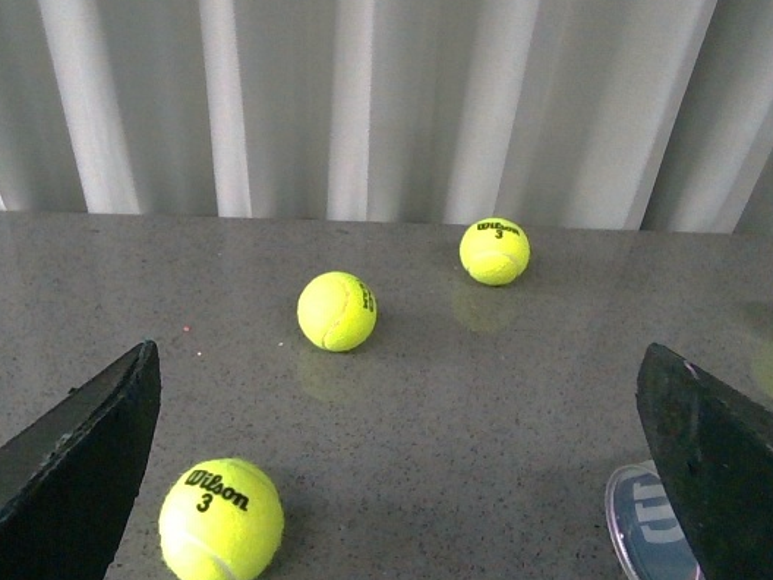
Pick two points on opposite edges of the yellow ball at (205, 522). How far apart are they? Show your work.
Physical size ≈ 6.7 cm
Edge pixels: (158, 522), (283, 522)
Size in the image = 283 - 158 = 125 px
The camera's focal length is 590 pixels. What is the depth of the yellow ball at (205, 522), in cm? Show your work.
Depth = focal length · physical size / size in the image = 590 · 6.7 / 125 = 31.6 cm
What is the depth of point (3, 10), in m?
0.595
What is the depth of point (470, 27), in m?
0.606
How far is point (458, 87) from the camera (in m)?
0.641
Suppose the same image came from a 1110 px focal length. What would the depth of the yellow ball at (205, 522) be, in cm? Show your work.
Depth = focal length · physical size / size in the image = 1110 · 6.7 / 125 = 59.5 cm
